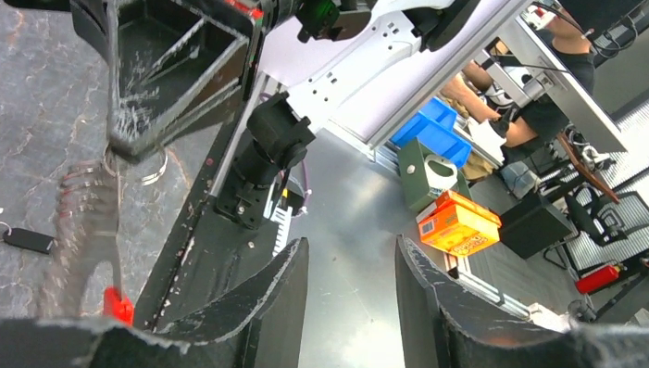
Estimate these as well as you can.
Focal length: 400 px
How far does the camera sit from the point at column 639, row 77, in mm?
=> 3915 mm, roughly.
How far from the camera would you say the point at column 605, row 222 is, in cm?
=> 348.9 cm from the camera.
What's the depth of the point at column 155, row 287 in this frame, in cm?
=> Close to 45.5 cm.
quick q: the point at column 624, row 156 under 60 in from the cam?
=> no
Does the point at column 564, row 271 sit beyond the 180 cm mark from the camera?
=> yes
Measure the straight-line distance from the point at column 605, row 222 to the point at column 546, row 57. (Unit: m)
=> Close to 3.468 m.
